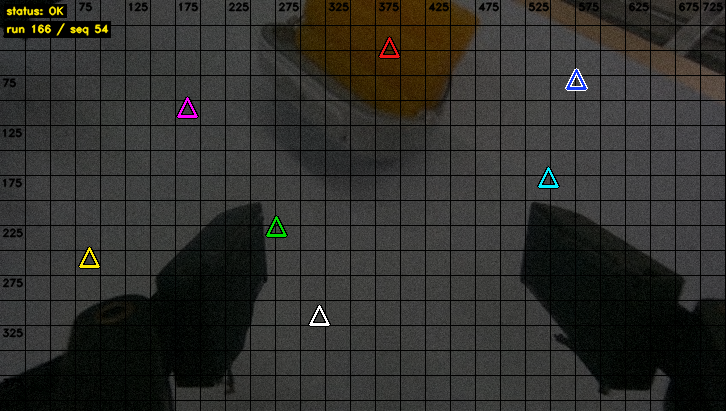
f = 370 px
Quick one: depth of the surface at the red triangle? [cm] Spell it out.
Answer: twenty-two centimetres
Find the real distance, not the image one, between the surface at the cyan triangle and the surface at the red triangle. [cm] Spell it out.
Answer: thirteen centimetres
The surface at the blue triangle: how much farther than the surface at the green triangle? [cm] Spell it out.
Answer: five centimetres
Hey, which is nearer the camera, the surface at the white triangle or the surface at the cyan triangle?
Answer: the surface at the white triangle
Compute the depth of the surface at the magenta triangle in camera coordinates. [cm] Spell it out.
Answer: twenty-nine centimetres
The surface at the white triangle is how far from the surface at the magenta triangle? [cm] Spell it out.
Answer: nineteen centimetres
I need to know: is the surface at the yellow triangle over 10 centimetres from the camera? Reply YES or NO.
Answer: YES
